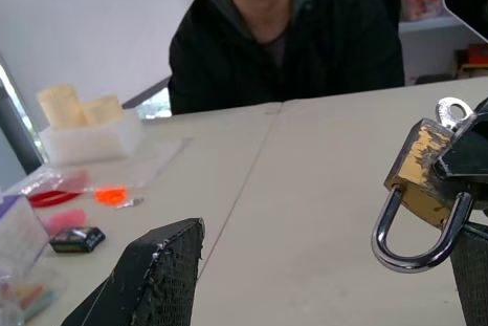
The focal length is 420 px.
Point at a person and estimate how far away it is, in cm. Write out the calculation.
Location: (285, 42)
Edges: (174, 33), (390, 7)
Size in pixels = sqrt((390 - 174)^2 + (33 - 7)^2) = 218 px
Physical size ≈ 43.7 cm
Distance from the camera = focal length * physical size / size in pixels = 420 * 43.7 / 218 = 84.2 cm
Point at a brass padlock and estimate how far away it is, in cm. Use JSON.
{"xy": [421, 173], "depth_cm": 10.1}
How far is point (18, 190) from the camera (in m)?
0.536
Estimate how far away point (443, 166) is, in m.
0.100
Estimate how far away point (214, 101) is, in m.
0.833
